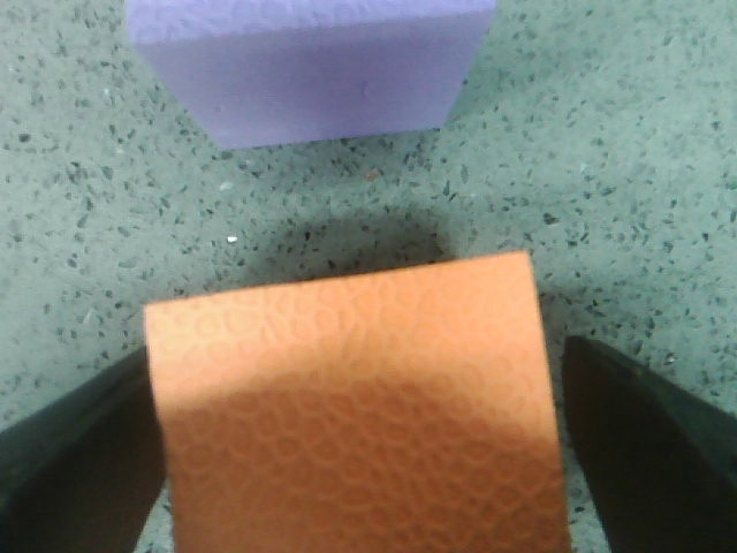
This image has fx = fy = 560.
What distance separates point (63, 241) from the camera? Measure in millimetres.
148 millimetres
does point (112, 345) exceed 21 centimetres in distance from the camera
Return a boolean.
False
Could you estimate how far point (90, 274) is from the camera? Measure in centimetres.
14.7 centimetres
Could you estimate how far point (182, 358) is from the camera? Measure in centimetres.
8.5 centimetres
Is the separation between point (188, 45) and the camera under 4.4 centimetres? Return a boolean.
False
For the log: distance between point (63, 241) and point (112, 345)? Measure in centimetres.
3.0 centimetres
